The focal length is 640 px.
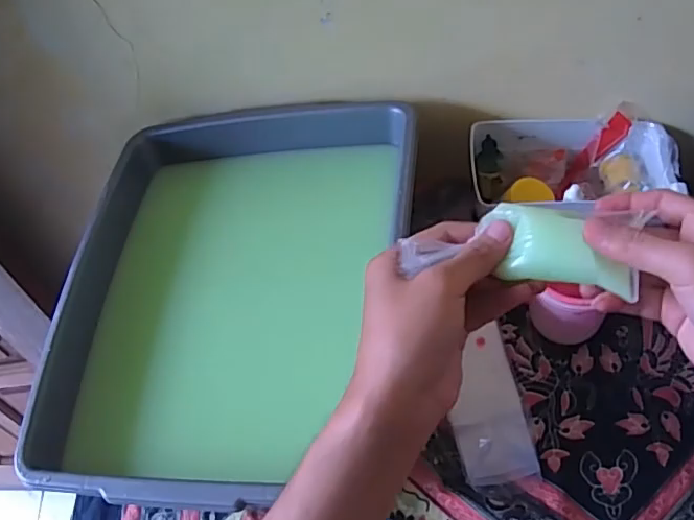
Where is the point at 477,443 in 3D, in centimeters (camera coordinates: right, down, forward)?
(10.4, 14.7, 49.1)

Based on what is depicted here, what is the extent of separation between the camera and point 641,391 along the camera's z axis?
516 mm

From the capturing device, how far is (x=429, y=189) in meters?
0.694

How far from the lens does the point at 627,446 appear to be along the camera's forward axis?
0.488m

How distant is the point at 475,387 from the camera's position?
1.722 feet

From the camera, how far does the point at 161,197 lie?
0.651 metres

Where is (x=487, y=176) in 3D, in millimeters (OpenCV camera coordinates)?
(139, -87, 640)

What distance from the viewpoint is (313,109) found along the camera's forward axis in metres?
0.622

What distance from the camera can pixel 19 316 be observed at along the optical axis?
0.745 m

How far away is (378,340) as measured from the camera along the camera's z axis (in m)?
0.327

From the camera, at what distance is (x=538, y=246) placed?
33.6 centimetres

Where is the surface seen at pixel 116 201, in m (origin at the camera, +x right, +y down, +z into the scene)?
(-0.229, -0.068, 0.611)
